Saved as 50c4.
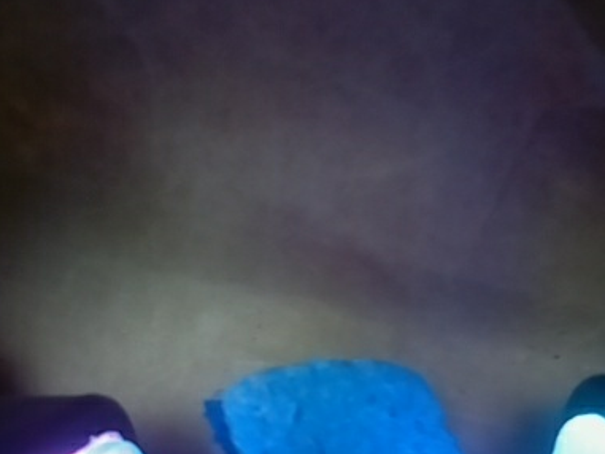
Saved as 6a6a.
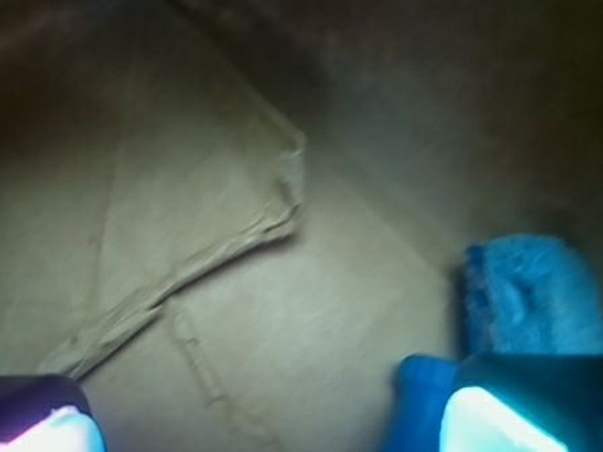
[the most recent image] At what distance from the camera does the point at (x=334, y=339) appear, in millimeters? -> 112 mm
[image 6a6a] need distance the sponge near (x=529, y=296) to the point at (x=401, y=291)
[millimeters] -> 30 mm
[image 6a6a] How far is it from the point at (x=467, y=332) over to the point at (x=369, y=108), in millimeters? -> 65 mm
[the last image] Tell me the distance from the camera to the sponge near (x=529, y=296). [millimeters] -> 97 mm
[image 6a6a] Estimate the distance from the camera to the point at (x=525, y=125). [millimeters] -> 113 mm
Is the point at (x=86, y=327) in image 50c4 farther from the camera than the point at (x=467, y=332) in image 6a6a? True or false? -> false
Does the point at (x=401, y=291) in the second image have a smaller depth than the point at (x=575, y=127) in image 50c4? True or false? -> false
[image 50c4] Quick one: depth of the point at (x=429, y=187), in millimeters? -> 82 mm
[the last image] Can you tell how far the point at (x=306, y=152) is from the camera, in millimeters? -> 125 mm
